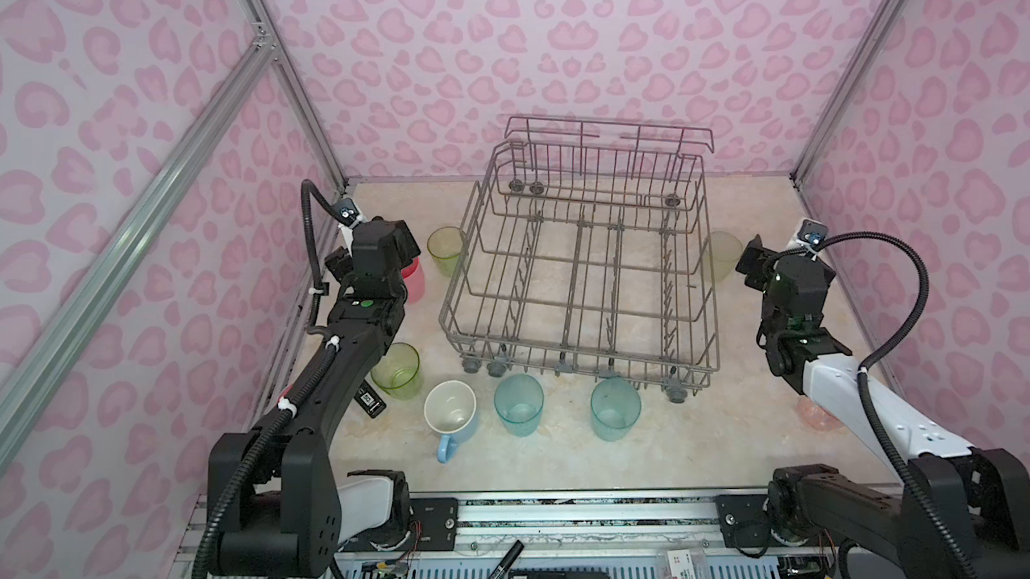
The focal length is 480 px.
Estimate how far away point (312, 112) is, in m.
1.09
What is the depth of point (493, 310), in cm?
95.9
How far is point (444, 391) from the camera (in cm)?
78.6
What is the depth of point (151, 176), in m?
0.69
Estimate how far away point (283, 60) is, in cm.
97.2
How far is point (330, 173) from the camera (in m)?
1.22
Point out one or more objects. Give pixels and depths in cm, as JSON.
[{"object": "yellow-green translucent cup", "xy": [446, 258], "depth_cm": 98.0}, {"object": "grey wire dish rack", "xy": [581, 245], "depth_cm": 105.2}, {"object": "white blue ceramic mug", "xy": [447, 402], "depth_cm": 78.1}]
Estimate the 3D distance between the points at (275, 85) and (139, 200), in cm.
41.6
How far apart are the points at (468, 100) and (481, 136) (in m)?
0.10
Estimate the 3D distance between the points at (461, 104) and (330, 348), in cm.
69.4
